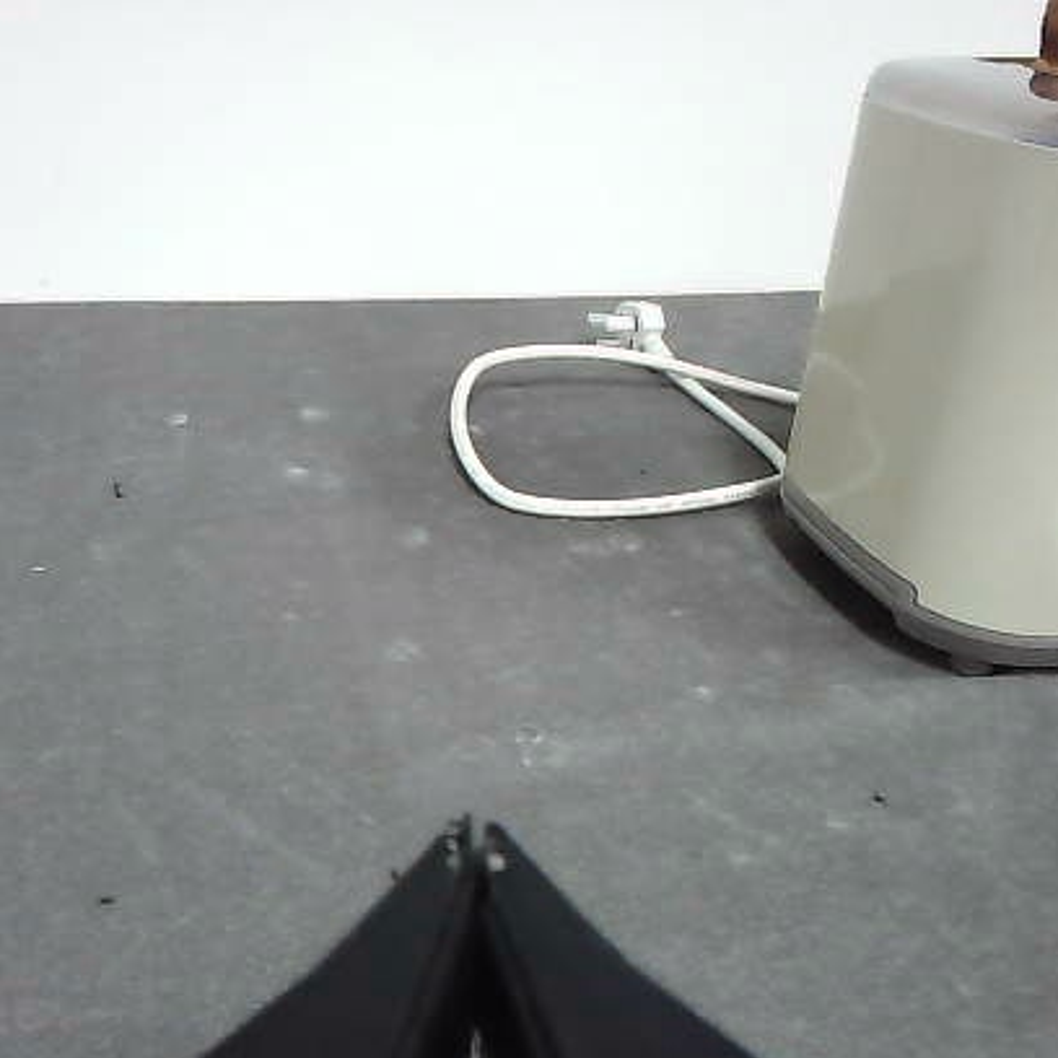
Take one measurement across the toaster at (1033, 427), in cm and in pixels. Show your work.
Actual span ≈ 19.7 cm
Endpoints: (1033, 66), (1033, 665)
Apparent span = 665 - 66 = 599 px
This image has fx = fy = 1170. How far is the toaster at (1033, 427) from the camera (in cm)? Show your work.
Depth = focal length * actual span / apparent span = 1170 * 19.7 / 599 = 38.5 cm
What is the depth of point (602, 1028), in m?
0.086
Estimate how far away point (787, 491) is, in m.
0.478
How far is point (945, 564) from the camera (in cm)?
39.1
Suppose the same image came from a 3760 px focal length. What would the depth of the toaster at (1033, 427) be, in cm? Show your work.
Depth = focal length * actual span / apparent span = 3760 * 19.7 / 599 = 123.7 cm
